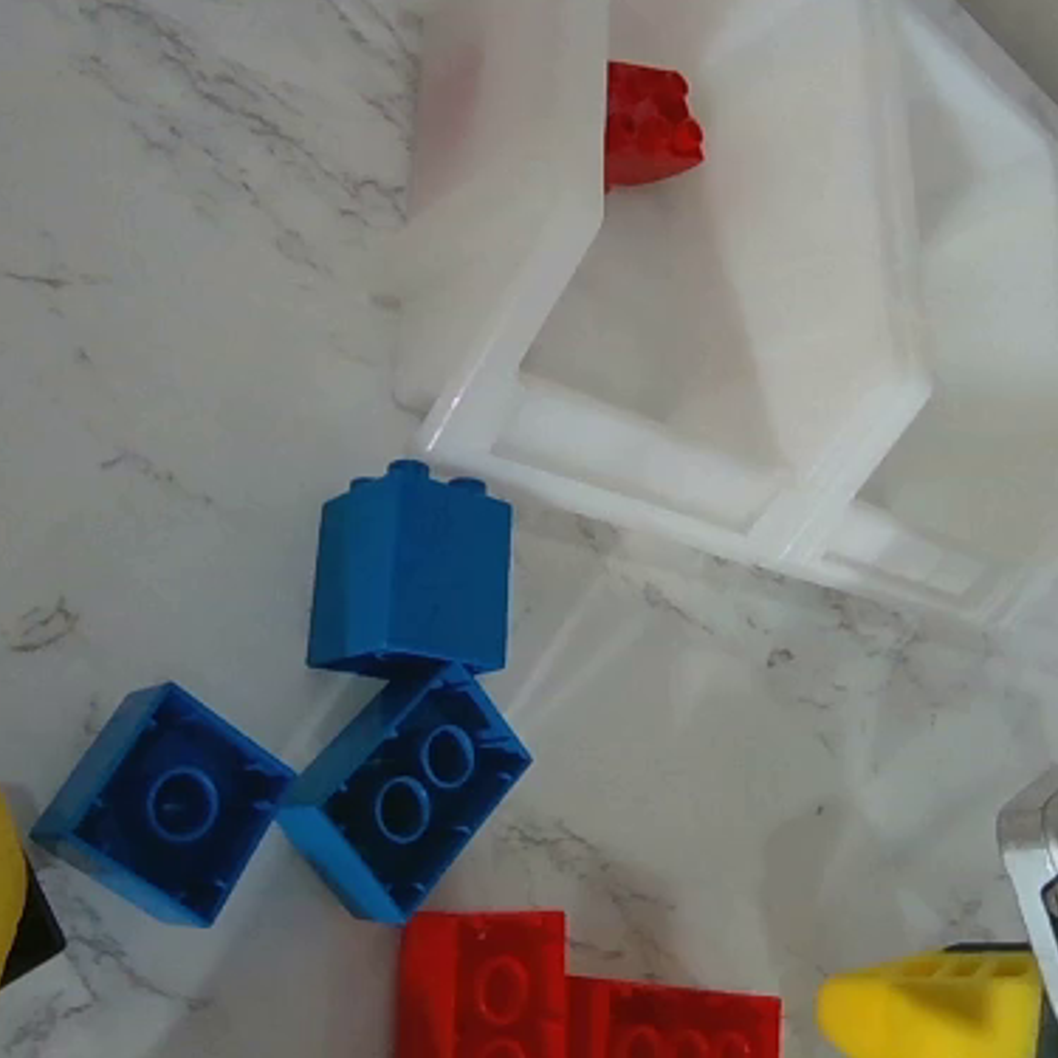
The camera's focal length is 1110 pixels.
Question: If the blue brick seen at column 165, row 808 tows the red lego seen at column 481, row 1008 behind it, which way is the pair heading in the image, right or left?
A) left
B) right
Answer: A

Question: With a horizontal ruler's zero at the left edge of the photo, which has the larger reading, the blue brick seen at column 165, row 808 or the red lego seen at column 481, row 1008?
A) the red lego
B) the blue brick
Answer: A

